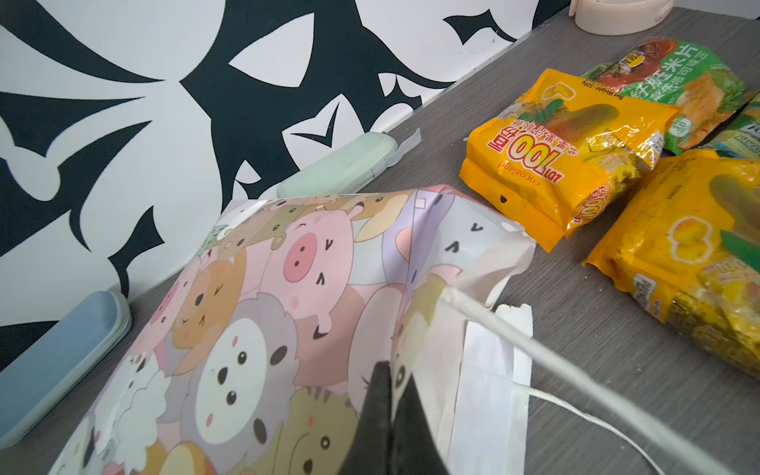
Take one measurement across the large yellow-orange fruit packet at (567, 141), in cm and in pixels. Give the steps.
True span ≈ 14.9 cm
Opposite edges: (526, 93), (615, 197)
Span in pixels = √((615 − 526)² + (197 − 93)²) = 137 px
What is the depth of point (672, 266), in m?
0.189
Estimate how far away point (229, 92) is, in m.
0.330
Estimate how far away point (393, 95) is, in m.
0.445
